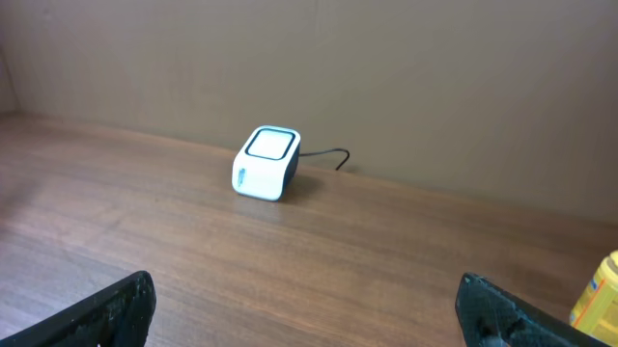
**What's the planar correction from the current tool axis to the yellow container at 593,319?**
right by 0.280 m and down by 0.186 m

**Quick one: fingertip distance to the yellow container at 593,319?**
0.367 m

